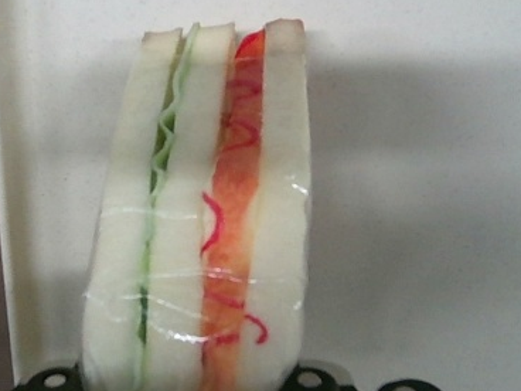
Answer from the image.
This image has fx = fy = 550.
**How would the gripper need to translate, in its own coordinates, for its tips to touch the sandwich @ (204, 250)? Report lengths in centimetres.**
0.5 right, then 4.2 up, then 4.5 back

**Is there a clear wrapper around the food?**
Yes, the food is wrapped in clear plastic.

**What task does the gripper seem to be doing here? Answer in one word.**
Grasping

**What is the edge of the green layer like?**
Wavy and ruffled

